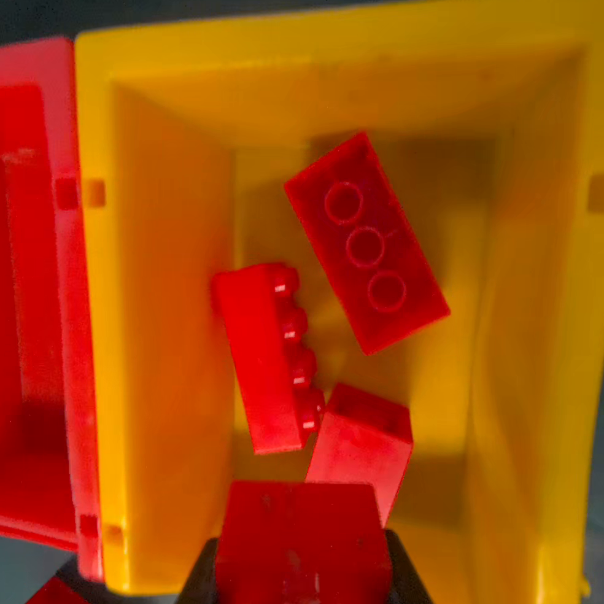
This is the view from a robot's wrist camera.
The overall length of the red studded plastic brick at (343, 199) works out to 62 mm.
The red studded plastic brick at (343, 199) has a width of 31 mm.
